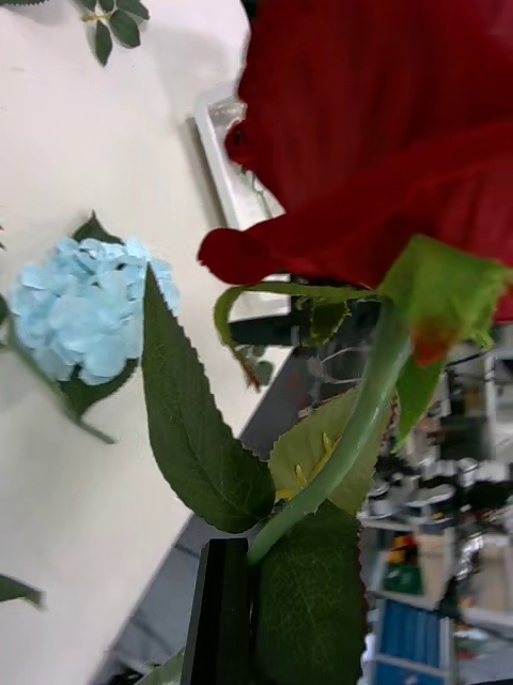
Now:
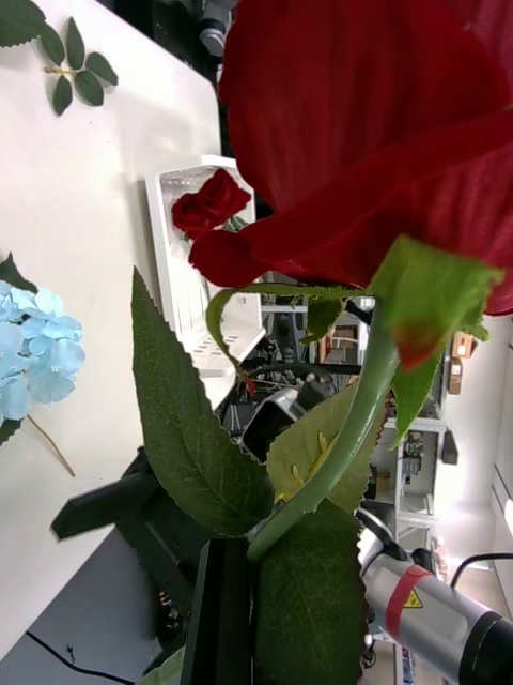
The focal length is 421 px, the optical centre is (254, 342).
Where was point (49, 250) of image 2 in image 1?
[124, 203]
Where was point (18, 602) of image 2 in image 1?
[163, 516]
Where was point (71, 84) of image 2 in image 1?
[108, 28]
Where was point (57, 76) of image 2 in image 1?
[94, 23]
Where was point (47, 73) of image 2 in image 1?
[85, 22]
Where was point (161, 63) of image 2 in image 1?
out of view
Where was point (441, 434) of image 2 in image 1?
out of view
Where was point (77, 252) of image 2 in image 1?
[147, 200]
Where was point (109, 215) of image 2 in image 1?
[168, 159]
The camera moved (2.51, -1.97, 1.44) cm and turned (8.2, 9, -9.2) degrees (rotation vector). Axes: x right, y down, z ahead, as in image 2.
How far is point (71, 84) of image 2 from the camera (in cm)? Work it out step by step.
Match in image 1: (108, 28)
Lens distortion: too large to triangulate
Depth ≈ 51.2 cm
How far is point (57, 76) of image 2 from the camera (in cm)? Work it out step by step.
Match in image 1: (94, 23)
Lens distortion: too large to triangulate
Depth ≈ 49.1 cm
